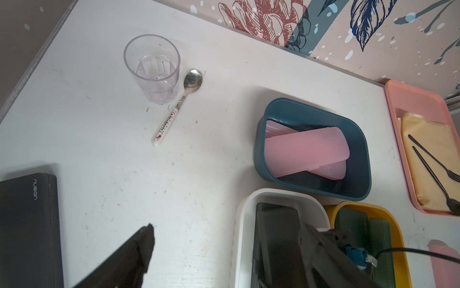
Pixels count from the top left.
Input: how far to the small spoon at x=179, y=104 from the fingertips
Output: 0.286 metres
